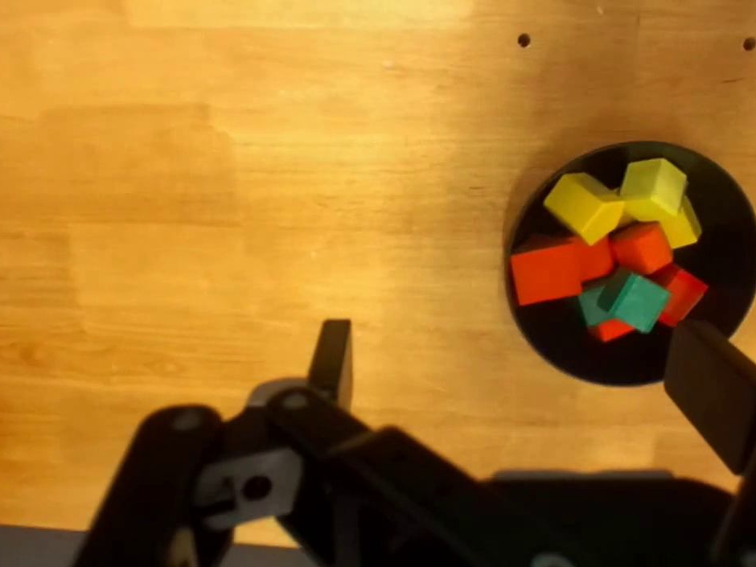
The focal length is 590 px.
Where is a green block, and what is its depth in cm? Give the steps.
Position in the image: (634, 298)
Edges: (605, 286), (660, 313)
Apparent span = √((660 - 605)² + (313 - 286)²) = 61 px
Real span ≈ 4.1 cm
Depth = focal length · real span / apparent span = 590 · 4.1 / 61 = 39.7 cm
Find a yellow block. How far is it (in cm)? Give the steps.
Position in the image: (581, 202)
Edges: (556, 183), (613, 228)
Apparent span = √((613 - 556)² + (228 - 183)²) = 73 px
Real span ≈ 5.2 cm
Depth = focal length · real span / apparent span = 590 · 5.2 / 73 = 42.0 cm
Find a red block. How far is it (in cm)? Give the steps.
Position in the image: (674, 278)
Edges: (651, 276), (691, 310)
Apparent span = √((691 - 651)² + (310 - 276)²) = 52 px
Real span ≈ 3.7 cm
Depth = focal length · real span / apparent span = 590 · 3.7 / 52 = 42.0 cm
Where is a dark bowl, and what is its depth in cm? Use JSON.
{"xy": [623, 363], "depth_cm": 43.1}
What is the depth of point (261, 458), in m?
0.110
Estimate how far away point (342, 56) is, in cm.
44.5
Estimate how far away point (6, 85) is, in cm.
47.5
